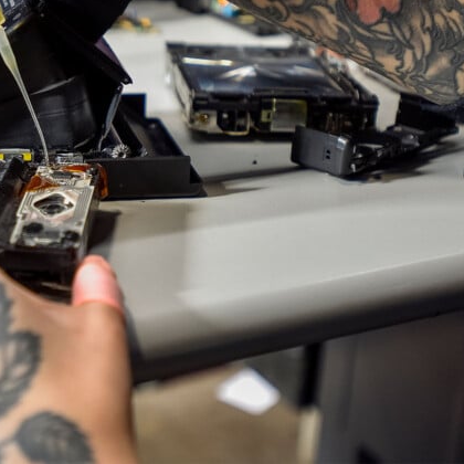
depth of the spot at pixel (376, 354) (centimetres) ... 71.0
true distance the silver metal part at (54, 209) to the spot at pixel (376, 354) (centimetres) ... 29.9
3D distance between the spot at pixel (170, 174) and the spot at pixel (295, 179) (centimetres) ... 5.9
distance camera to the silver metal part at (54, 209) (centimetres) ... 48.0
sensor-to-spot at pixel (295, 179) distance (centimetres) ... 54.8
distance from camera to the spot at pixel (455, 103) (centimetres) ... 55.4
the spot at pixel (170, 174) depth (from camera) (centimetres) ... 52.4
